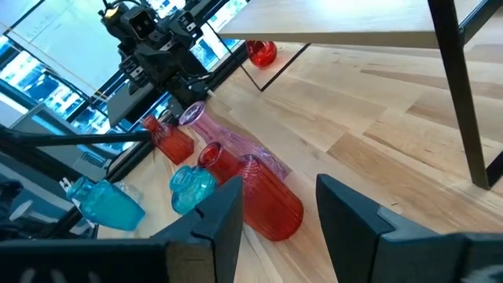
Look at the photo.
Tell me the gap between the fingertips and the pink vase at x=214, y=133. I need it in centimeters.
Approx. 17.5 centimetres.
How much lateral travel brings the tool tip in line with the ribbed red vase at x=217, y=160? I need it in centimeters.
Left: 4.6 centimetres.
Where along the depth axis is the ribbed red vase at x=217, y=160, counting from the camera? I need it in centimeters.
Approx. 22.5 centimetres.
